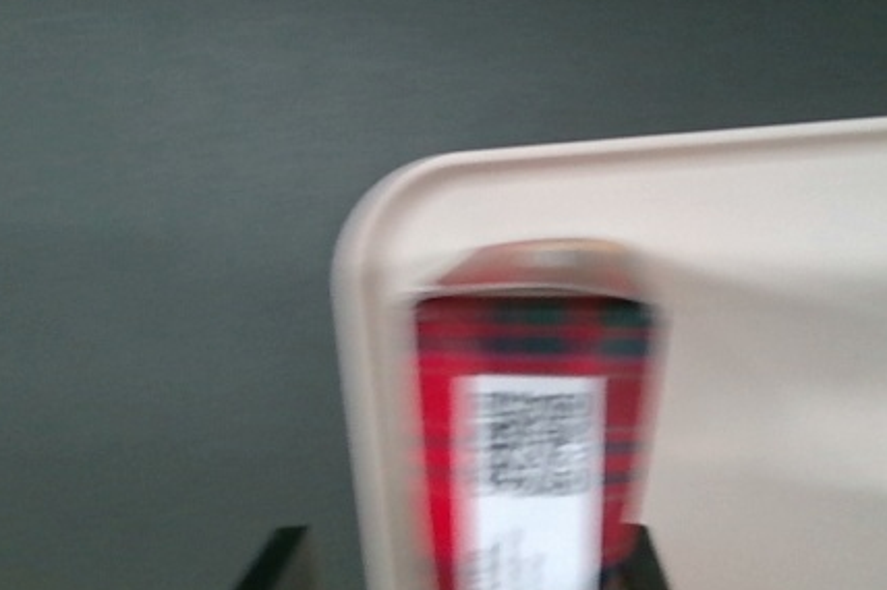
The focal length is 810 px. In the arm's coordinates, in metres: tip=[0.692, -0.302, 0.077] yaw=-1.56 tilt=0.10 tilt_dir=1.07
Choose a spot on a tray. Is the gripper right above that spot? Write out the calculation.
Tray: at (879, 369)
Going straight down, the gripper lands at: (453, 551)
Gap right in the picture: about 0.106 m
Gap up in the picture: about 0.024 m
Picture right, in the arm's axes = (cos(yaw), sin(yaw)) = (cos(-1.56), sin(-1.56)) = (0.011, -1.000)
Picture up, in the arm's axes = (-sin(yaw), cos(yaw)) = (1.000, 0.011)
Move = gap right * picture right + gap up * picture up = 0.106 * (0.011, -1.000) + 0.024 * (1.000, 0.011) = (0.025, -0.106) m
Target = tip + move = (0.692, -0.302) + (0.025, -0.106) = (0.717, -0.408) m
Distance to move = sqrt(0.025^2 + (-0.106)^2) = 0.109 m
Lined up (within 0.02 m)? 0.109 >= 0.02, so no
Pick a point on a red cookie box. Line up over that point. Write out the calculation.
Red cookie box: at (529, 493)
Going straight down, the gripper lands at: (453, 551)
Gap right in the picture: about 0.017 m
Gap up in the picture: about 0.024 m
Picture right, in the arm's axes = (cos(yaw), sin(yaw)) = (cos(-1.56), sin(-1.56)) = (0.011, -1.000)
Picture up, in the arm's axes = (-sin(yaw), cos(yaw)) = (1.000, 0.011)
Move = gap right * picture right + gap up * picture up = 0.017 * (0.011, -1.000) + 0.024 * (1.000, 0.011) = (0.024, -0.017) m
Target = tip + move = (0.692, -0.302) + (0.024, -0.017) = (0.716, -0.319) m
Distance to move = sqrt(0.024^2 + (-0.017)^2) = 0.029 m
Lined up to begin with (within 0.02 m)? 0.029 >= 0.02, so no
